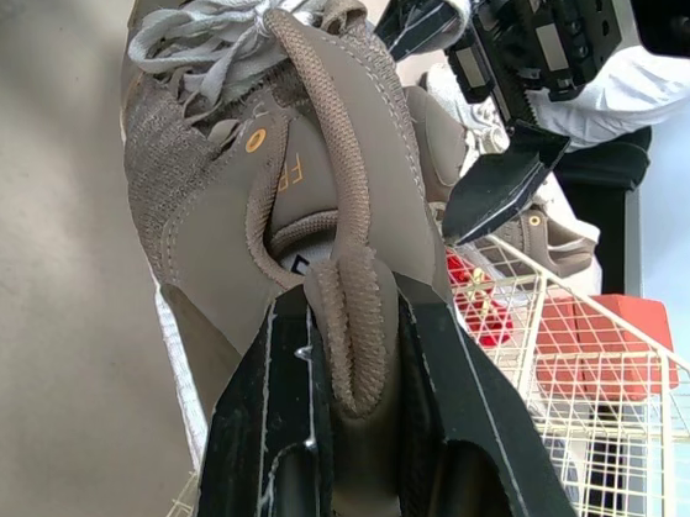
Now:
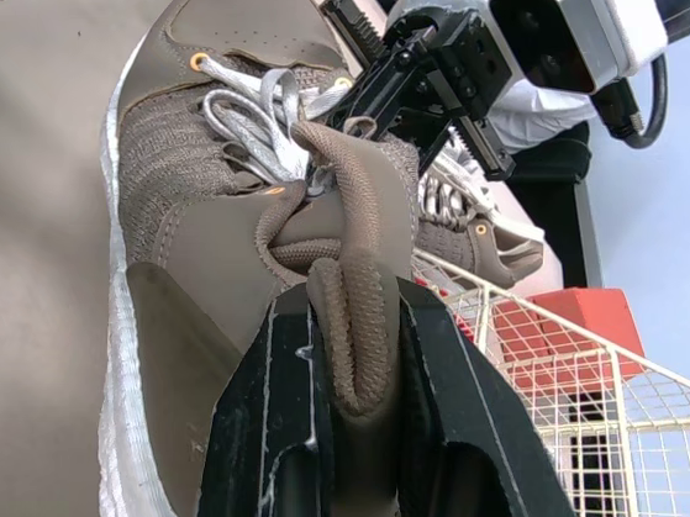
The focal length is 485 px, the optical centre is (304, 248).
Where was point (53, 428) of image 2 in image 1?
[110, 350]
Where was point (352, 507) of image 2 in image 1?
on the gripper
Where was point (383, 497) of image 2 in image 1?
on the gripper
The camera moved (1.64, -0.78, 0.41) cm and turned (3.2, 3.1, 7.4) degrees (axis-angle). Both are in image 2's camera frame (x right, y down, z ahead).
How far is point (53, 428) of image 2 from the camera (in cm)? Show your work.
Same point in image 1: (110, 350)
Lens distortion: small
Corrected for the turn = (110, 350) rotated by (-3.2, -3.1, -7.4) degrees = (93, 408)
Disparity in x = 93 - 53 = 40 px
Pixels from centre = 93 - 304 = -211 px
Depth = (focal length * move right - pixels from centre * move ahead) / disparity = (485 * 1.64 - (-211) * 0.41) / 40 = (795.4 - (-86.51)) / 40 = 881.91 / 40 = 22.0 cm
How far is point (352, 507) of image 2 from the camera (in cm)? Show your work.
Same point in image 1: it moves with the camera, so can't triangulate
Depth ≈ 7.2 cm
